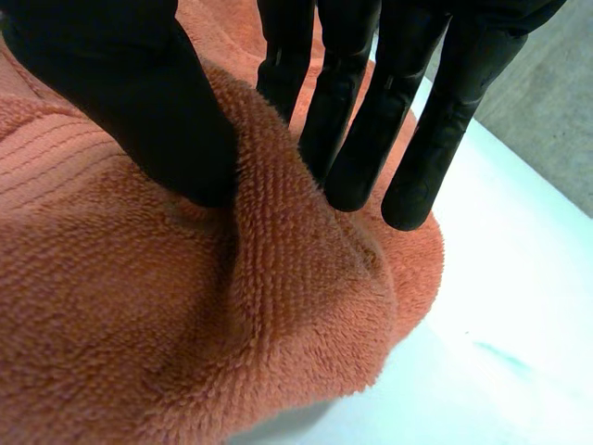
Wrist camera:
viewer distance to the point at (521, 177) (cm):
51.8
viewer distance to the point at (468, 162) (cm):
42.9
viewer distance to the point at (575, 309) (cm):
29.7
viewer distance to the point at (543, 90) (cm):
58.2
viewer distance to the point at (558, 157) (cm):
58.4
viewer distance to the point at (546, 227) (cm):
41.0
